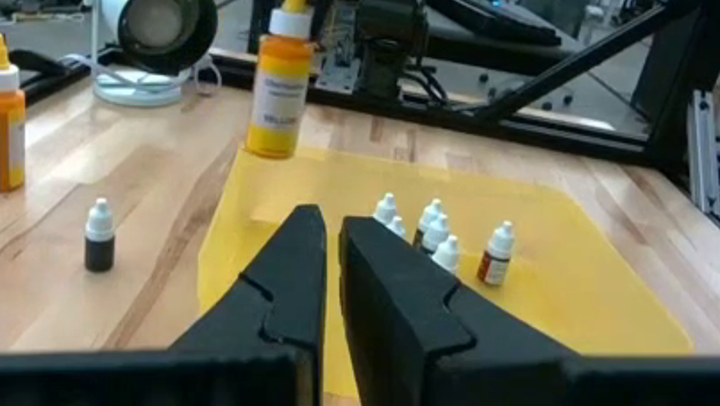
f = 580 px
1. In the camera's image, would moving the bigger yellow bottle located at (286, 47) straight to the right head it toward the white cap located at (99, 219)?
no
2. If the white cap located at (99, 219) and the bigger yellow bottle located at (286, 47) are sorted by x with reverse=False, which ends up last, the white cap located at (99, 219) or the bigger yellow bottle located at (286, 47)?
the bigger yellow bottle
